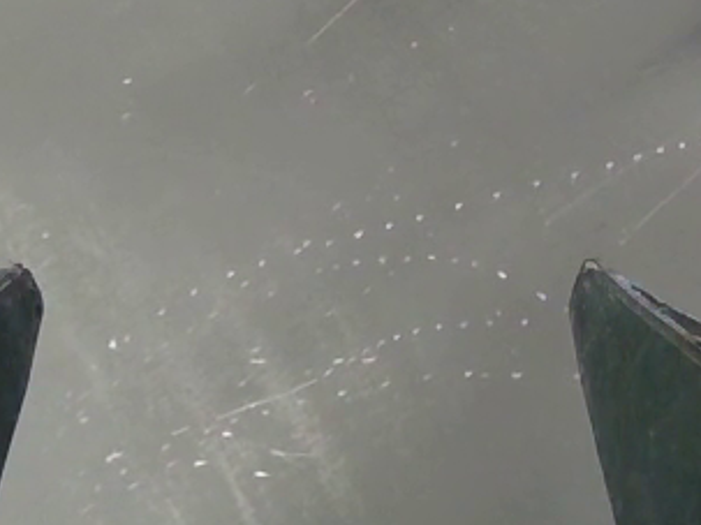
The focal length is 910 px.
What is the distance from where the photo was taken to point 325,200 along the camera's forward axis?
0.353 meters

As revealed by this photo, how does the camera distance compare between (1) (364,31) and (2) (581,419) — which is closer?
(2) (581,419)

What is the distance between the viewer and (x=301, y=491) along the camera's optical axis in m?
0.326

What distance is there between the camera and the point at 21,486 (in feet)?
1.109

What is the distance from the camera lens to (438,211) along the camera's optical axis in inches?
13.62

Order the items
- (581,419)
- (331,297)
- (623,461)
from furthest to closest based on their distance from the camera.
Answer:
(331,297) → (581,419) → (623,461)

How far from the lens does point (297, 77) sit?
1.208ft

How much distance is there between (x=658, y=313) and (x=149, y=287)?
258mm

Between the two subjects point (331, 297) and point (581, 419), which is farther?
point (331, 297)

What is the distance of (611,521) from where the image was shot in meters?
0.311

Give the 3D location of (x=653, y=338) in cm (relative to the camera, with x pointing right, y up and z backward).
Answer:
(3.9, -1.0, -11.9)

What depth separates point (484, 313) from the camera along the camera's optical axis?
1.096 feet

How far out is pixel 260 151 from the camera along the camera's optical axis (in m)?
0.361

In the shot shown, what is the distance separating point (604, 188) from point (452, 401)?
0.320ft

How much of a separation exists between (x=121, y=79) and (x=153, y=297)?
0.319ft

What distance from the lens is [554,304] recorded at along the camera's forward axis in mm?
332

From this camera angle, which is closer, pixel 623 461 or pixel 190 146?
pixel 623 461

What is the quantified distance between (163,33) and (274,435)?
176 millimetres

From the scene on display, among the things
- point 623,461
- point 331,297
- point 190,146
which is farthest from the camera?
point 190,146

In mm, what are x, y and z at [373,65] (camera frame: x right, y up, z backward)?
(9, 80, -365)

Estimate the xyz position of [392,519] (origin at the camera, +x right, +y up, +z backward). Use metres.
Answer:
(0.014, -0.087, -0.320)

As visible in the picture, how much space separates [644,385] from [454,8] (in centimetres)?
27.3

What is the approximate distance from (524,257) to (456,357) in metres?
0.044
